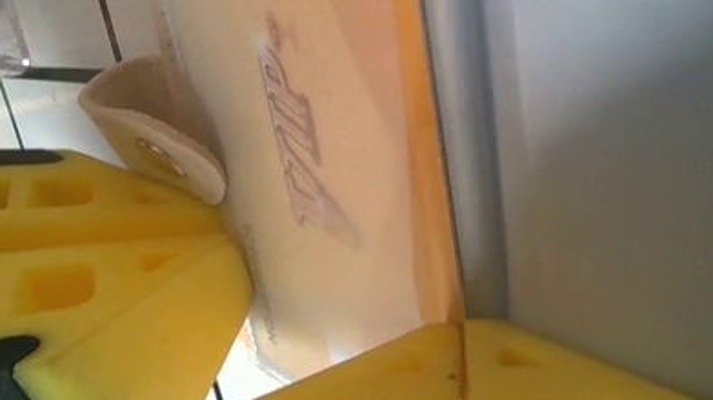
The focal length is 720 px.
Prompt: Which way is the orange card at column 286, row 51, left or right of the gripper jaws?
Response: The orange card at column 286, row 51? left.

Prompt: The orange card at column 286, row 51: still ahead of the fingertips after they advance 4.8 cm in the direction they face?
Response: no

